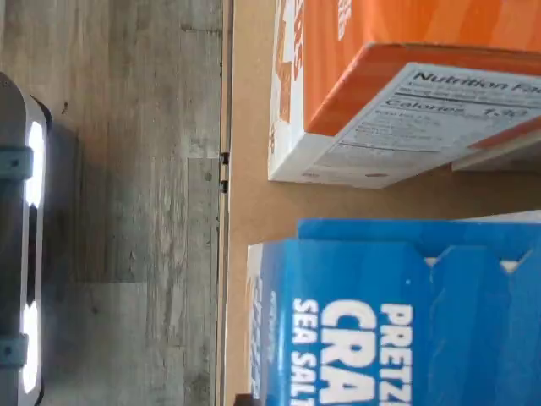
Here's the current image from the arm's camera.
Determine whether the spot at pixel (385,138) or the spot at pixel (183,114) is closer to the camera.
[A] the spot at pixel (385,138)
[B] the spot at pixel (183,114)
[A]
Find the distance between the spot at pixel (282,98) and the camera.
[A] 5.0 in
[B] 9.6 in
[B]
Which is more close to camera, the spot at pixel (409,212) or the spot at pixel (210,48)?
[A] the spot at pixel (409,212)
[B] the spot at pixel (210,48)
[A]
What's the camera depth reading for the spot at pixel (58,307)?
[A] 10.6 in
[B] 38.1 in
[C] 20.1 in
[D] 5.6 in
[B]
distance the spot at pixel (183,114) and the spot at pixel (409,212)
[A] 30.8 in
[B] 59.3 in
[C] 16.0 in
[A]
